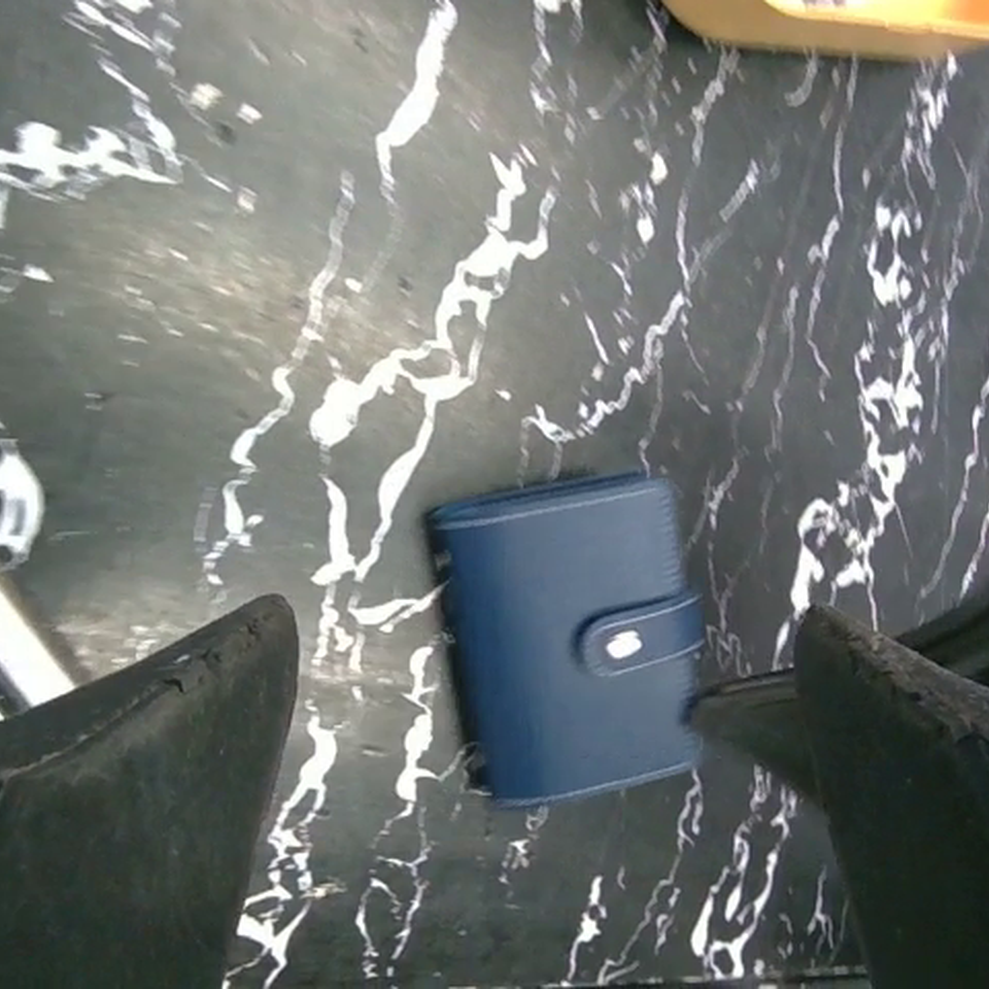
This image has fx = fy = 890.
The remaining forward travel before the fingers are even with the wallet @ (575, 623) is 7 centimeters.
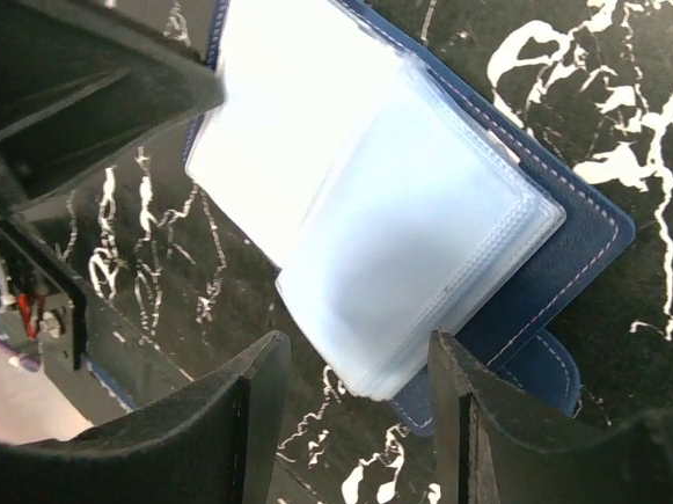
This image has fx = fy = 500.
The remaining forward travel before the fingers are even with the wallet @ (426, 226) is 3 centimeters.
